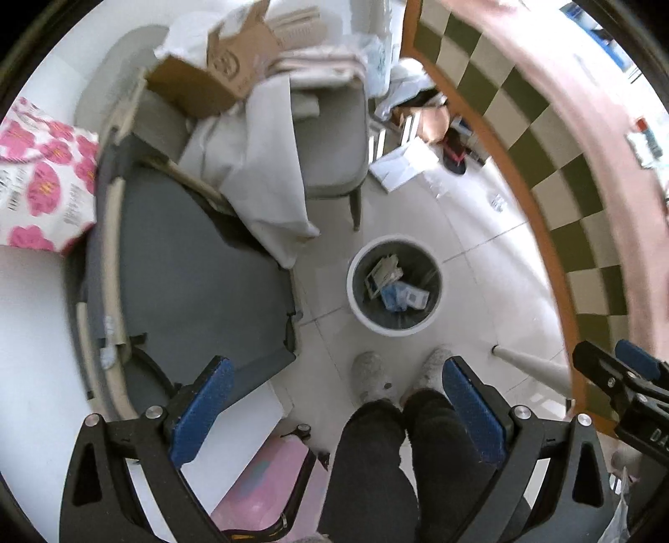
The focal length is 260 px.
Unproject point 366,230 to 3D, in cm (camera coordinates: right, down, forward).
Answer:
(10.9, -18.7, 90.5)

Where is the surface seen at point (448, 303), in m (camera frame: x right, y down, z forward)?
(0.401, 0.075, 0.863)

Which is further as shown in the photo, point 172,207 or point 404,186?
point 404,186

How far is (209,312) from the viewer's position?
1.357 ft

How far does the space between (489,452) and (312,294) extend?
2.798 ft

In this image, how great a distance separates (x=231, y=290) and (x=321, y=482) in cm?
69.4

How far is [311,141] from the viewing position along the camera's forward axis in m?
0.485

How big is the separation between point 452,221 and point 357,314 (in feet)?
1.829

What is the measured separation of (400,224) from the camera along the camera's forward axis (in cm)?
89.7

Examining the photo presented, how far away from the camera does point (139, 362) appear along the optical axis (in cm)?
24.9

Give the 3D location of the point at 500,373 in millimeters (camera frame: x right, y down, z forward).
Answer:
(650, 360, 822)

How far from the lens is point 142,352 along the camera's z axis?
9.83 inches

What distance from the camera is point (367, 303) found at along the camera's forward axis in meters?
0.750

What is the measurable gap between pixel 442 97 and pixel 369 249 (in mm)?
674

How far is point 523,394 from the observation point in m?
0.802

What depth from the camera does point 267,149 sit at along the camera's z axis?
1.288ft

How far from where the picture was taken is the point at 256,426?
605 millimetres

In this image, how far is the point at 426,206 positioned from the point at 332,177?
546mm

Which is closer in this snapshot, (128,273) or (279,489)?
(128,273)

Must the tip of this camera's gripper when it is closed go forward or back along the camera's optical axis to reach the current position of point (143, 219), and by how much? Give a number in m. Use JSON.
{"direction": "forward", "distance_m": 0.139}

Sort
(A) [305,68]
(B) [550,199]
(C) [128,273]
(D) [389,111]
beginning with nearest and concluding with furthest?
(C) [128,273], (B) [550,199], (A) [305,68], (D) [389,111]

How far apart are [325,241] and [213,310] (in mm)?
555

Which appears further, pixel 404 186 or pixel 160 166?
pixel 404 186

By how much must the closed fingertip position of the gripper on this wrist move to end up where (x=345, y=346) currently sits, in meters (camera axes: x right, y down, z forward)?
(0.034, 0.186, 0.750)

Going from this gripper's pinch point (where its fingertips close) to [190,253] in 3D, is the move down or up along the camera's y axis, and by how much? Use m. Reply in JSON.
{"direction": "up", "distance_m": 0.084}

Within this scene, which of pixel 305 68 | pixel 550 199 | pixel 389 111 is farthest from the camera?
pixel 389 111

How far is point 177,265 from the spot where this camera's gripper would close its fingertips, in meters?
0.328
